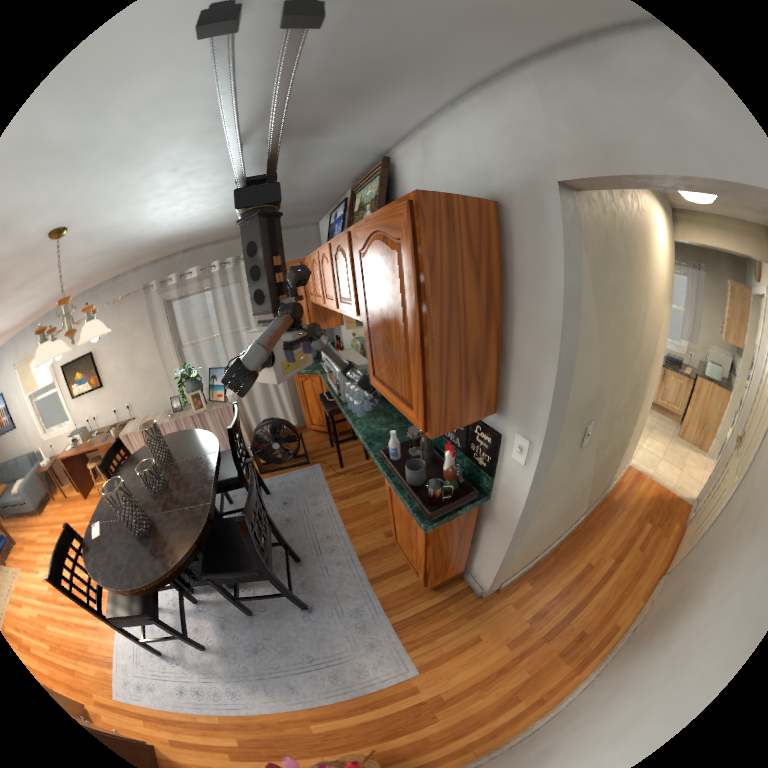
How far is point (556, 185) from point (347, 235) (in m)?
0.881

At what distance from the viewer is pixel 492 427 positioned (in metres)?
1.041

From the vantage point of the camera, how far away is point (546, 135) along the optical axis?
0.425 m

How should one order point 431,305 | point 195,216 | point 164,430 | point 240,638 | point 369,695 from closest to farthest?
1. point 431,305
2. point 369,695
3. point 240,638
4. point 195,216
5. point 164,430

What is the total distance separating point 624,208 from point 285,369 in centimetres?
172.5

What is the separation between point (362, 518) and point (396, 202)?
2.234 metres

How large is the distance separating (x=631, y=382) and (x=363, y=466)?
248.5cm

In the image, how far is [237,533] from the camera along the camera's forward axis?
52.04 inches

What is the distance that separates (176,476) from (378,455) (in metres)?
1.346

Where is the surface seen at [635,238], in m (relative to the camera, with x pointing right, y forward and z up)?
(1.134, 0.742, 0.656)

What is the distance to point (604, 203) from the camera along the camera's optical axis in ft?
1.906

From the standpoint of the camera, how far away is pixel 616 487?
1.868m

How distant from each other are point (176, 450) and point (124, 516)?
87.2 cm

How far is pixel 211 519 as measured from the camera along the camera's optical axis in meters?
1.153

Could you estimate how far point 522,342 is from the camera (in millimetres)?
797

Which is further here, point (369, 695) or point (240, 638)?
point (240, 638)

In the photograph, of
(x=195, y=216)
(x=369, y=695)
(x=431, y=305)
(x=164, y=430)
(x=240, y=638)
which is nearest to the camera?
(x=431, y=305)

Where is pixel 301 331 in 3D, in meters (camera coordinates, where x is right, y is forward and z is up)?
(-0.315, 1.007, 0.201)

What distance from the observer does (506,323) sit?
2.757 feet

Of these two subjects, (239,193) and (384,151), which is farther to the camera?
(384,151)

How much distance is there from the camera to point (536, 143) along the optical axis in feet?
1.528

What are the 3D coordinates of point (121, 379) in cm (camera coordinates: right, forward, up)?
(-336.7, 238.9, 5.8)

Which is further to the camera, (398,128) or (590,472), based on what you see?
(590,472)
